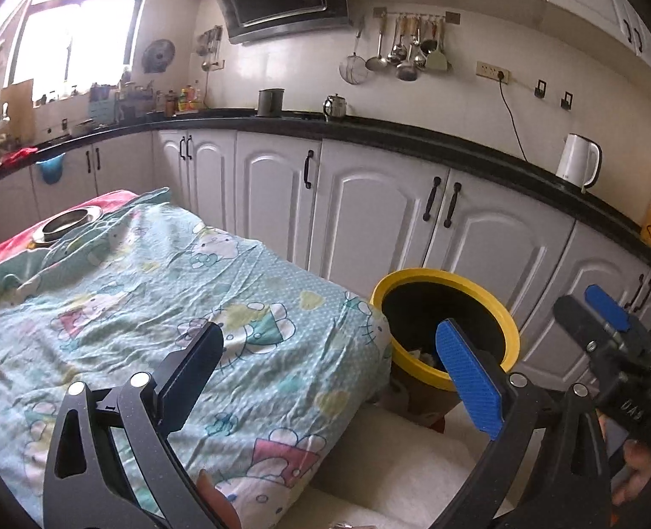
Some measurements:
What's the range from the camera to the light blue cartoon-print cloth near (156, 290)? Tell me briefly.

The depth is 27.5 cm.

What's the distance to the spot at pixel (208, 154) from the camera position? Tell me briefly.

That's 102.5 cm.

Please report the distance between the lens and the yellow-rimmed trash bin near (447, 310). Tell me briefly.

About 49.8 cm from the camera.

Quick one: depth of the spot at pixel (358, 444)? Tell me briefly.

Maybe 22.5 cm.

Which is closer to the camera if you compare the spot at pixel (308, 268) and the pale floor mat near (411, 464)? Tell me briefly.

The pale floor mat near (411, 464) is nearer.

